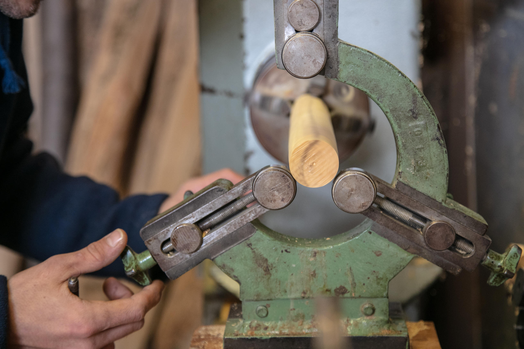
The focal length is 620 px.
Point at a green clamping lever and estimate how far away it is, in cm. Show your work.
Location: (138, 265)
Edges: (125, 247), (150, 283)
Size in pixels = sqrt((150 - 125)^2 + (283 - 247)^2) = 44 px
Actual size ≈ 5.7 cm
Depth = focal length * actual size / size in pixels = 620 * 5.7 / 44 = 80.3 cm
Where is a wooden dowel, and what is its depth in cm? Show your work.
Location: (312, 142)
Edges: (306, 94), (316, 187)
Size in pixels = sqrt((316 - 306)^2 + (187 - 94)^2) = 94 px
Actual size ≈ 10.9 cm
Depth = focal length * actual size / size in pixels = 620 * 10.9 / 94 = 71.9 cm
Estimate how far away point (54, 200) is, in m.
1.180
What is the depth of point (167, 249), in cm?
79.7
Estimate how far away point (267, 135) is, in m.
1.105
